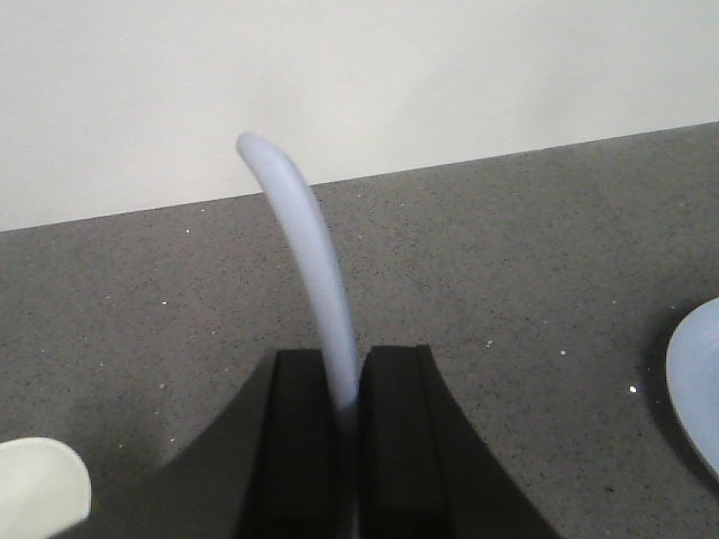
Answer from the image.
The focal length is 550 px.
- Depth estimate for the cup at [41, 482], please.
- 29.4 centimetres.
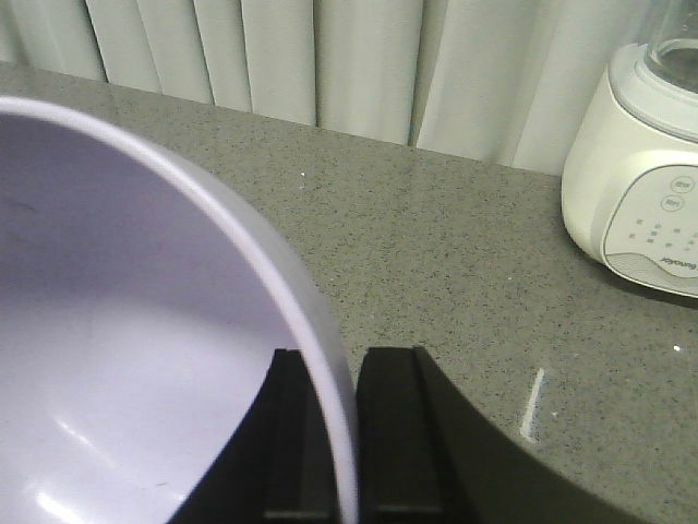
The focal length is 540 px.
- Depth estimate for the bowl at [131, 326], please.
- 15.5 centimetres.
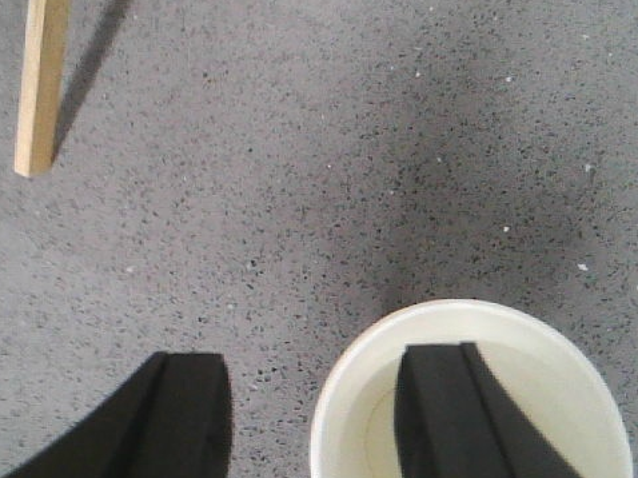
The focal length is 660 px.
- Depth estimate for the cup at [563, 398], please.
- 19.9 centimetres.
